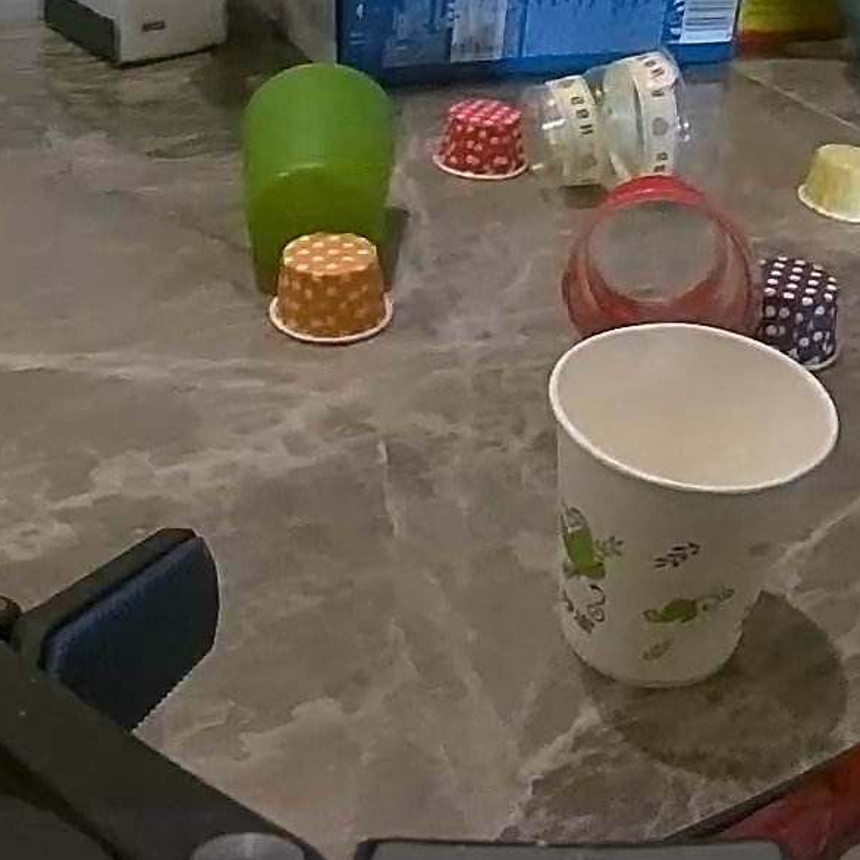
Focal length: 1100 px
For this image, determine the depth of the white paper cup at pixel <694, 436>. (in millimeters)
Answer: About 292 mm.
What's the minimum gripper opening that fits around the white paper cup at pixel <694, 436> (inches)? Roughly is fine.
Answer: About 2 in.
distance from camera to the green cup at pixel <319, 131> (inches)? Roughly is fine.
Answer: About 18 in.
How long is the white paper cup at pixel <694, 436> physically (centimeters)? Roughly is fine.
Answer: About 10 cm.
